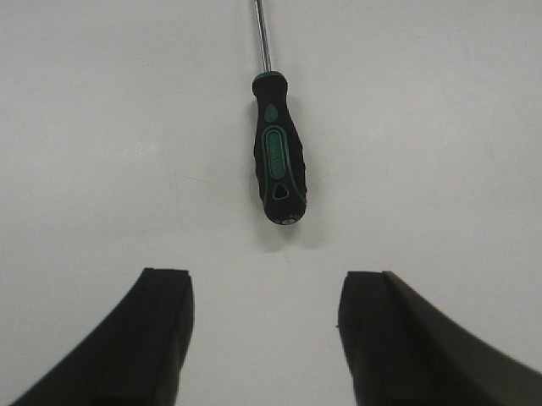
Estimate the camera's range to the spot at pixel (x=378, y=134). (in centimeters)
28.0 cm
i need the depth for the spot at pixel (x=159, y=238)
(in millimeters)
266 mm
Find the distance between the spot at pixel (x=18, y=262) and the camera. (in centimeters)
26.9 cm
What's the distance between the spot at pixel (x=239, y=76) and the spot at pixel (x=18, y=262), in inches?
7.6 in
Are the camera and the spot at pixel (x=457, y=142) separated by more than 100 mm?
yep
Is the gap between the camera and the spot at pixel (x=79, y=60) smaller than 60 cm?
yep
